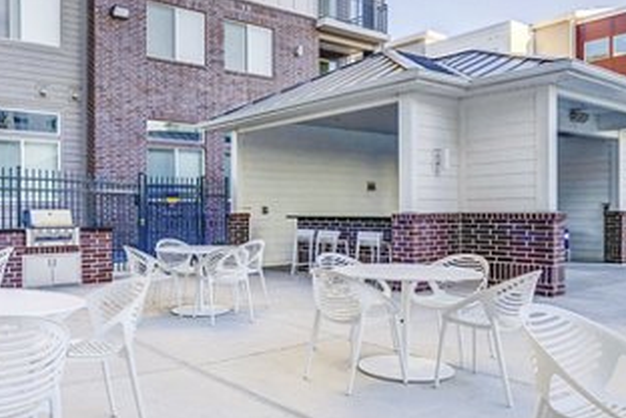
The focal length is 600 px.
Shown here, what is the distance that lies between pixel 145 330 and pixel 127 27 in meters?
8.41

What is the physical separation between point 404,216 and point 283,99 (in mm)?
3187

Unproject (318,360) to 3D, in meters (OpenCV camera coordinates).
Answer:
(0.03, 1.20, 4.74)

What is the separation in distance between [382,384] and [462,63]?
6829 millimetres

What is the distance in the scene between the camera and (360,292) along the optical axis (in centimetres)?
400

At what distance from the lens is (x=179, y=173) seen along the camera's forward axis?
12.9 m

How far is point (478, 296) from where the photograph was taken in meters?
3.89

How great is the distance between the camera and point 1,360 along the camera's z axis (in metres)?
1.90

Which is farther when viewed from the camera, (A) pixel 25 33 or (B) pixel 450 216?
(A) pixel 25 33

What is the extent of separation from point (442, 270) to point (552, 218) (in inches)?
165

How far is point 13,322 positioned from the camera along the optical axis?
6.04ft

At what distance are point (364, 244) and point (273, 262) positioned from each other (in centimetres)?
271

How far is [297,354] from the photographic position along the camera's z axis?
16.1 feet

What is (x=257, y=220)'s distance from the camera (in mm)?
11582

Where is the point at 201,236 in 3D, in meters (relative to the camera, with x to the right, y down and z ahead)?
(-2.26, 0.55, 11.85)

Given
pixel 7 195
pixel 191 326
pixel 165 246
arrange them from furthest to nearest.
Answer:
1. pixel 7 195
2. pixel 165 246
3. pixel 191 326

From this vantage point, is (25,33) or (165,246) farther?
(25,33)

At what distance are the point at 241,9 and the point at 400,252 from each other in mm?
8337

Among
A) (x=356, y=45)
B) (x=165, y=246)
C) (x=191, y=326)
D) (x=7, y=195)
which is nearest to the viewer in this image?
(x=191, y=326)

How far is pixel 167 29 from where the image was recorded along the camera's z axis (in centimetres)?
1287

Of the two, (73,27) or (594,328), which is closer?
(594,328)

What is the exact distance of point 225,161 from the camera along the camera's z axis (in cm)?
1365

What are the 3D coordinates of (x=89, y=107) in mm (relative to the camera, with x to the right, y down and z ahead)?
(-4562, -2069, 11743)
